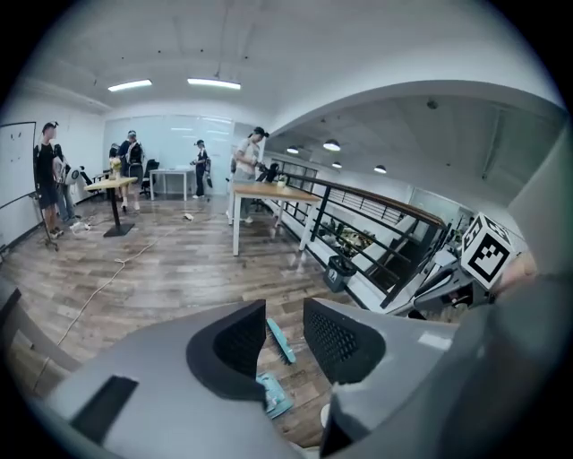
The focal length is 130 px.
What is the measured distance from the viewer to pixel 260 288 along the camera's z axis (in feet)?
3.752

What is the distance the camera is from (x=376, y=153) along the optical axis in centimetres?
507.9

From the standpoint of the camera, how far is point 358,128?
12.106 ft

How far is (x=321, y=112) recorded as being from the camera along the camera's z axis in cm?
178.0

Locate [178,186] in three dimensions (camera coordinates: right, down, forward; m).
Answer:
(-3.280, -1.346, 3.418)

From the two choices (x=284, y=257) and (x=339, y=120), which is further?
(x=339, y=120)

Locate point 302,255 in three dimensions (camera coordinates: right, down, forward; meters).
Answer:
(0.230, 0.333, 1.800)

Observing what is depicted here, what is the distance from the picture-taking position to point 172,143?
111.99 inches

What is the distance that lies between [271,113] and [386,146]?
447.9 cm

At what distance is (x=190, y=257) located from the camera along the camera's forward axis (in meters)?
1.261

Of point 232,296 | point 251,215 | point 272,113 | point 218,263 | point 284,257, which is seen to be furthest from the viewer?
point 272,113

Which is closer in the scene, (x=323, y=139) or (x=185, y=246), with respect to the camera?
(x=185, y=246)

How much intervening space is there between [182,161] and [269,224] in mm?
3438

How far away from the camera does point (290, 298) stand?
1111mm

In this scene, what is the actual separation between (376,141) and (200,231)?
6288 mm

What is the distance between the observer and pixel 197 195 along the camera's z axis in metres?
3.329

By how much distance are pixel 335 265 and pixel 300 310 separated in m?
0.525

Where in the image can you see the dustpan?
[275, 395]
